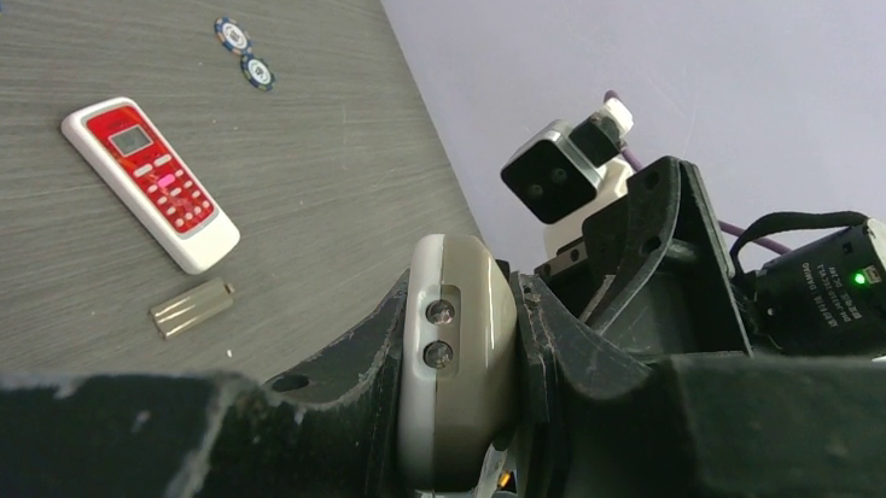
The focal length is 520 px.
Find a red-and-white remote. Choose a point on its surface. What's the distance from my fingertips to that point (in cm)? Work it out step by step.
Where the fingertips would meet: at (473, 281), depth ≈ 14.9 cm
Red-and-white remote: at (109, 130), depth ≈ 35.1 cm
Ahead = object depth − fingertip depth = 35.1 − 14.9 = 20.2 cm
Right of the fingertips ≈ -25.2 cm
Down from the fingertips ≈ -7.7 cm
Total distance = √(ahead² + right² + down²) = √(20.2² + (-25.2)² + (-7.7)²) = 33.2 cm
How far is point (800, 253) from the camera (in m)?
0.235
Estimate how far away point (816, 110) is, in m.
0.713
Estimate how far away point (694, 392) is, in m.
0.034
